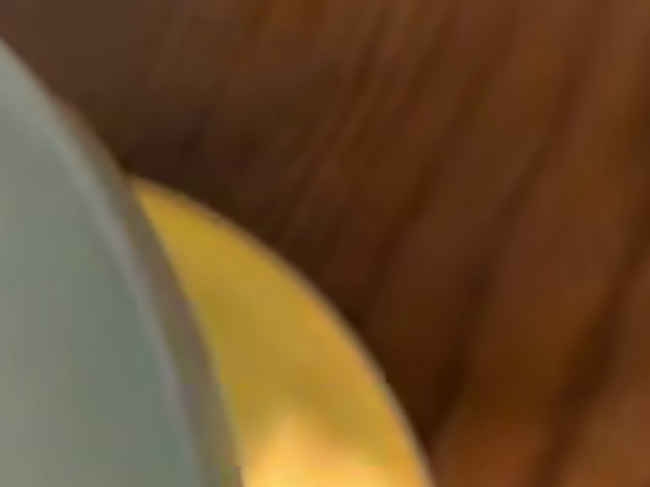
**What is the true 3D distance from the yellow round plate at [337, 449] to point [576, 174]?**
That's roughly 71 mm.

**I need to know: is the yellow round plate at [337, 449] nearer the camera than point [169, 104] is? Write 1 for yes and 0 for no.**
1

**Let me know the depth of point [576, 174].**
Approximately 172 mm.

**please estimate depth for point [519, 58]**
It's 178 mm away.

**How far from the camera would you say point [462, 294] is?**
Close to 173 mm.

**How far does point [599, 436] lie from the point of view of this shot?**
164 mm.

